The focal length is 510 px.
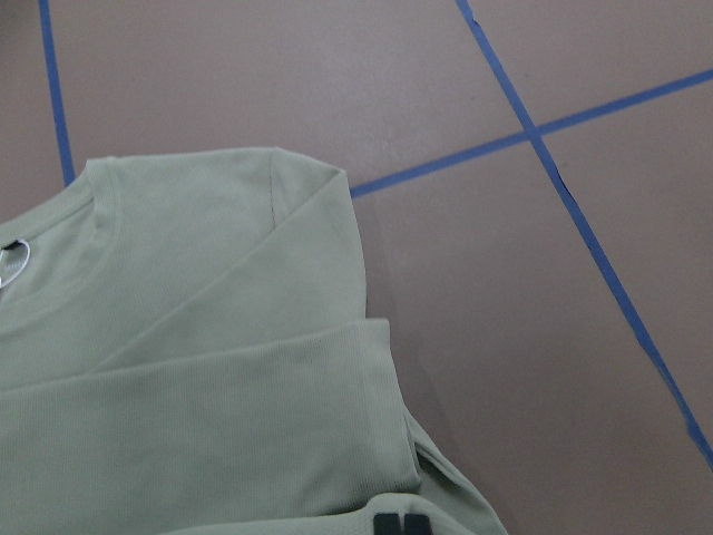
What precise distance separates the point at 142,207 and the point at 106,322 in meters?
0.100

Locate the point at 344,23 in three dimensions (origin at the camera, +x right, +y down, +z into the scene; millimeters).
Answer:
(-13, -235, 499)

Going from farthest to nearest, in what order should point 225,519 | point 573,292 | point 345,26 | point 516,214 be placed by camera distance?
1. point 345,26
2. point 516,214
3. point 573,292
4. point 225,519

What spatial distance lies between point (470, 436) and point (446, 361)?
0.054 meters

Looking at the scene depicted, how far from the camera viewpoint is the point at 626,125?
44.4 centimetres

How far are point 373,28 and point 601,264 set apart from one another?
0.302 m

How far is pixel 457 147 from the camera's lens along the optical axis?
17.53 inches

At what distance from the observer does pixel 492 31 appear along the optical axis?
0.487 meters

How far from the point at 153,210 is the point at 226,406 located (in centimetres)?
17.9

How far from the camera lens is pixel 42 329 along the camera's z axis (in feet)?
1.329

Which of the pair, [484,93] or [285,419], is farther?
[484,93]

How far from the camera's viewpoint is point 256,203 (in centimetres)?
43.6

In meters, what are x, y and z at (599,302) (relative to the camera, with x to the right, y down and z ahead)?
(0.184, 0.028, 0.391)

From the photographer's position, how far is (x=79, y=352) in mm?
397

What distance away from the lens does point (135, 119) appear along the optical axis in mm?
473

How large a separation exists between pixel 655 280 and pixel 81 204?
0.472m

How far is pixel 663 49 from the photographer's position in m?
0.470

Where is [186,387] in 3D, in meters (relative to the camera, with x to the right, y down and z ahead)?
(-0.127, 0.090, 0.384)

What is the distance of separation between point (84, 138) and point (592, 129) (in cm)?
45.2

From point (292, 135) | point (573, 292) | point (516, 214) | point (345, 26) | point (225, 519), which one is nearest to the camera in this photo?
point (225, 519)

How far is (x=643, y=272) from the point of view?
1.303 feet

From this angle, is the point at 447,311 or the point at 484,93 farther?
the point at 484,93

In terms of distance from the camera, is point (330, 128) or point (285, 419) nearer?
point (285, 419)
